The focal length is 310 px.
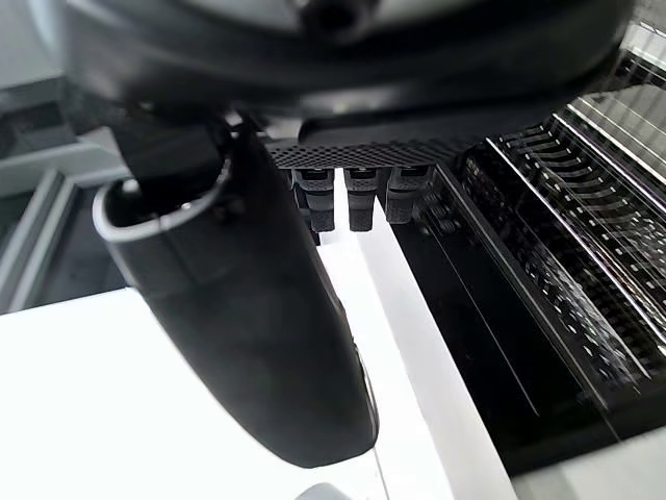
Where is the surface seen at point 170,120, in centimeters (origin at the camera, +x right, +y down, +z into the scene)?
(-2.5, -2.0, 4.8)

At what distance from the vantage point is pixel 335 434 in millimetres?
75

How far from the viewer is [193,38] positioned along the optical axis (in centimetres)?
3.8

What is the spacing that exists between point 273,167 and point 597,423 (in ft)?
1.015

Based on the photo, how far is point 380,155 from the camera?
0.082 meters

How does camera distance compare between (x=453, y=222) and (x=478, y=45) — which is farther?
(x=453, y=222)

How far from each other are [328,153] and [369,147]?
1.1 cm

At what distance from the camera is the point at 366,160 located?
3.31 inches

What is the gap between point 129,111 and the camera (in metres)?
0.046

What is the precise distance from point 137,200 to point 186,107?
1.8 centimetres

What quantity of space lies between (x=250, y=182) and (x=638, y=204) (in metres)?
0.482

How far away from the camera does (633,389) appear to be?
0.821 ft

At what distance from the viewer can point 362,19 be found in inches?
1.48

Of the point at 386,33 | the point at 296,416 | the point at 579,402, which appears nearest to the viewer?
the point at 386,33

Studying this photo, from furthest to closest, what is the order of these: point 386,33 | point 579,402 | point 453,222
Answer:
point 453,222 > point 579,402 > point 386,33

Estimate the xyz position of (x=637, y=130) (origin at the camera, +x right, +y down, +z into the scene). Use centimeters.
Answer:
(41.7, -17.4, 43.0)

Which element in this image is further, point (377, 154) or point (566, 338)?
point (566, 338)

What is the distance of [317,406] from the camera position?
7.0 centimetres

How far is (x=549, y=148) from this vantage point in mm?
434

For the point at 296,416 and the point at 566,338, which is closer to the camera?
the point at 296,416

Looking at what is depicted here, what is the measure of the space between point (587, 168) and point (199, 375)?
1.666 feet

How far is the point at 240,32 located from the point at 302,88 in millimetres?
10

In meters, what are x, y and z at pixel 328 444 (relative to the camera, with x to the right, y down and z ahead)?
(-0.002, 0.046, 0.076)
